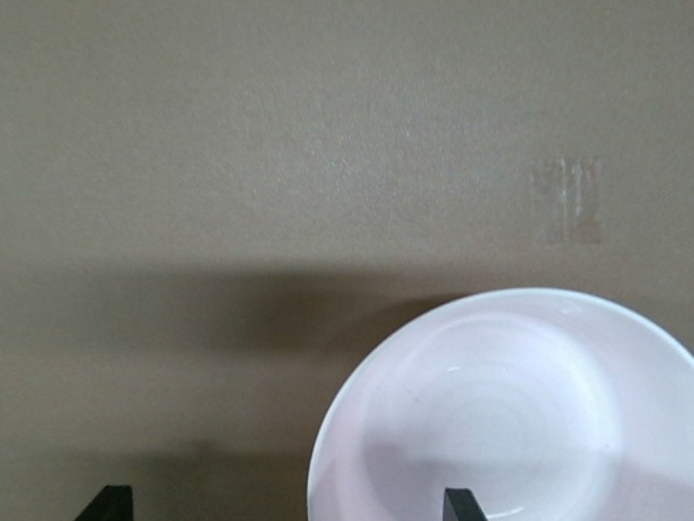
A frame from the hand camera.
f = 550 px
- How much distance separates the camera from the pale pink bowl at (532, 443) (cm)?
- ~19.5cm
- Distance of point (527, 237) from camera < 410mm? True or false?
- true
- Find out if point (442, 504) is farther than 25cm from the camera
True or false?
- false
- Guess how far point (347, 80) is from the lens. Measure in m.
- ~0.188m
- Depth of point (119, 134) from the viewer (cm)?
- ~18.8cm
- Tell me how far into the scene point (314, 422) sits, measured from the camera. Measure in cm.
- ~19.5cm
